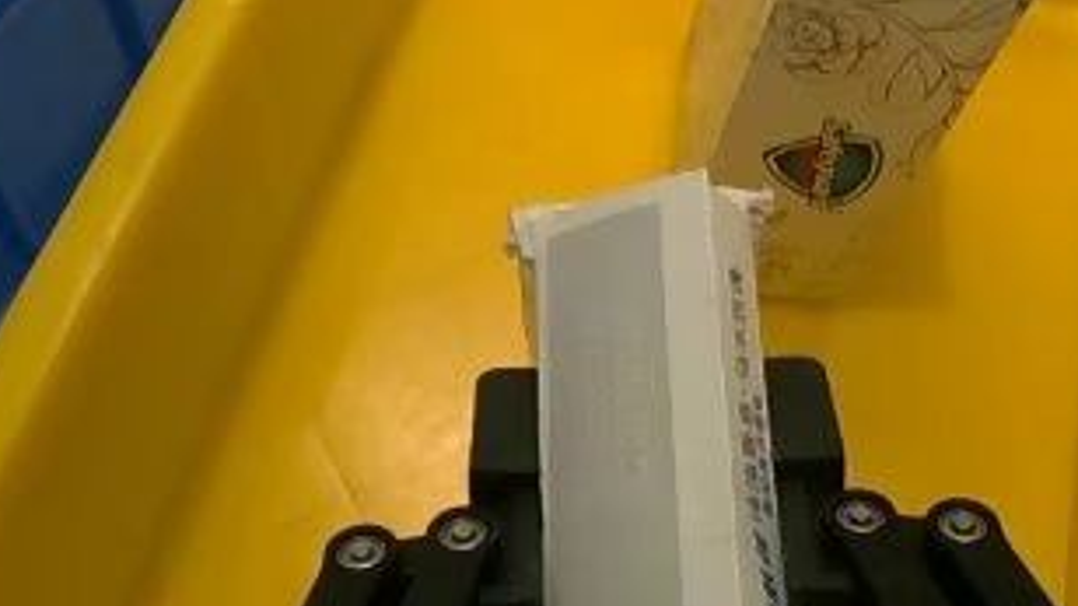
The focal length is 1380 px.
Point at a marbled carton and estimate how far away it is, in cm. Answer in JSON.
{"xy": [656, 429], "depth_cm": 14.7}
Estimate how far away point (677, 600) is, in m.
0.139
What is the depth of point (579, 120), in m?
0.287
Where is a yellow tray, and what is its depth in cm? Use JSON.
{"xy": [169, 380], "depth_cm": 22.4}
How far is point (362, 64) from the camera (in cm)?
28.0
